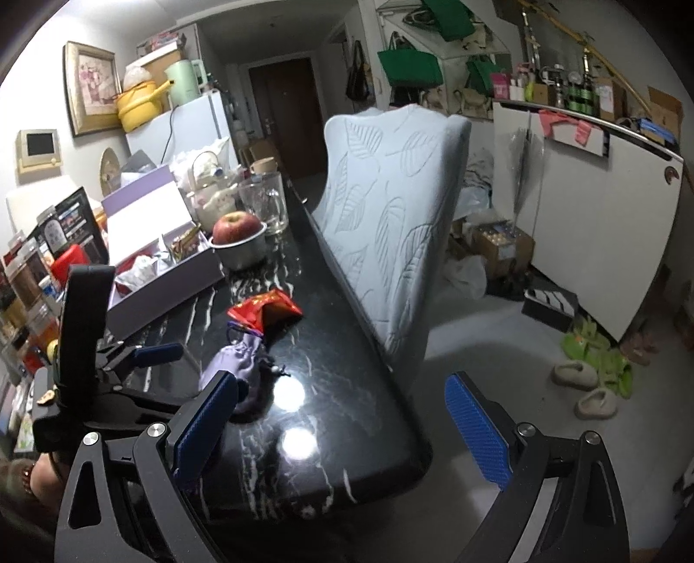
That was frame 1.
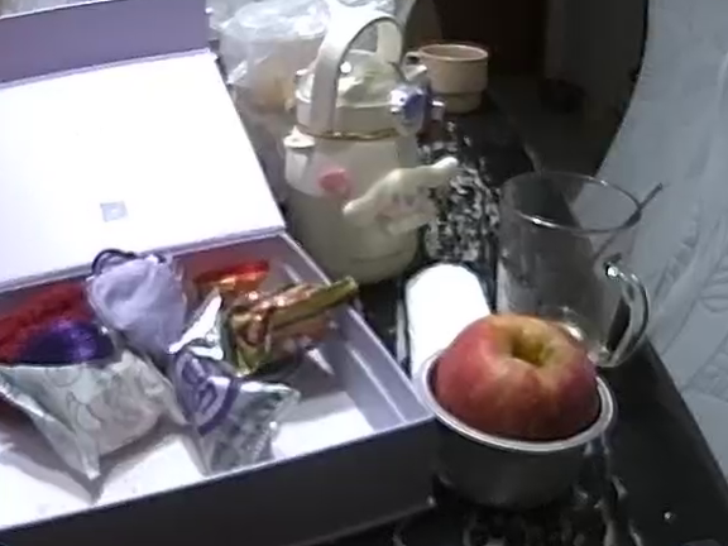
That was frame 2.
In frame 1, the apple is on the left.
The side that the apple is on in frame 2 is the right.
